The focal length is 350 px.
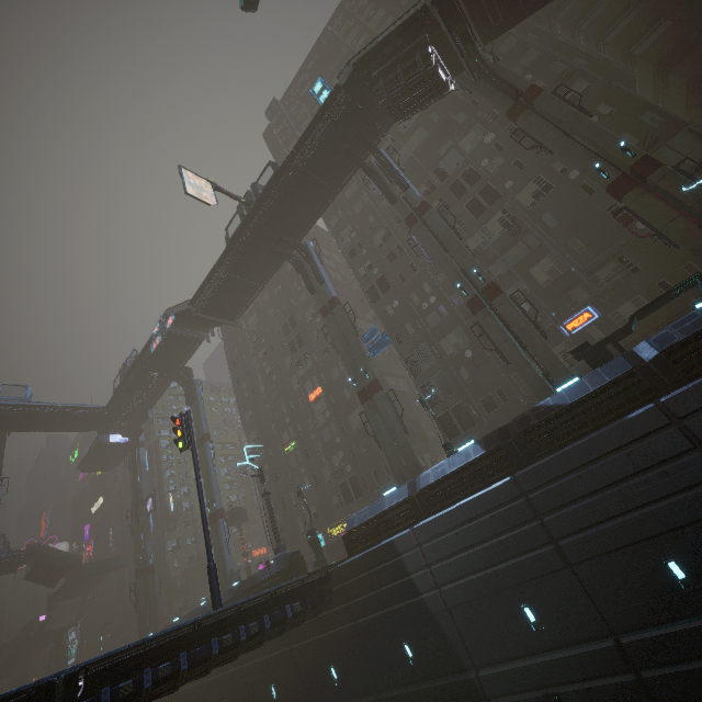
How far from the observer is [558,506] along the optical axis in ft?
45.8

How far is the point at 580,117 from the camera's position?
20047 mm

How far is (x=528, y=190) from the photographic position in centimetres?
2834

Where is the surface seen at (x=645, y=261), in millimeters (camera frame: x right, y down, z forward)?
(18853, -5723, 22469)

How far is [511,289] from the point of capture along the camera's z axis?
91.5 ft

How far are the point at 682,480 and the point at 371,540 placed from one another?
14.5m

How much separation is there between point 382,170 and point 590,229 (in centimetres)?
1688

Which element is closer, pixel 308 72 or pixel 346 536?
pixel 346 536

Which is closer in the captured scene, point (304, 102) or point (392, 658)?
point (392, 658)

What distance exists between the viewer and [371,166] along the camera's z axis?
101 feet

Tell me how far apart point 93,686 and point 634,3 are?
5213 centimetres

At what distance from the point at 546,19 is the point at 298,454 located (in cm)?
4865

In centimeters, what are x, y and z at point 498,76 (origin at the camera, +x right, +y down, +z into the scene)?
(993, -1849, 2362)

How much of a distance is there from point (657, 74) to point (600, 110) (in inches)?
296

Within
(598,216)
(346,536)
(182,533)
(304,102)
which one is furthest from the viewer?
(182,533)

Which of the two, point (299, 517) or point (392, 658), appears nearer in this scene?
point (392, 658)

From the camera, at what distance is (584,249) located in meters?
25.0

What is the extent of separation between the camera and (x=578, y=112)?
66.1 feet

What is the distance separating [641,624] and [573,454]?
5.70 m

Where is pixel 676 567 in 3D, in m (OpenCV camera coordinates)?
(10.74, 7.16, 11.59)

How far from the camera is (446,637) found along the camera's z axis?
1609 centimetres

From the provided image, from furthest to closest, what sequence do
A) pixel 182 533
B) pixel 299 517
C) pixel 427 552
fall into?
pixel 182 533 → pixel 299 517 → pixel 427 552

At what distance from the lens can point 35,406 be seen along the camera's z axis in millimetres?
43281
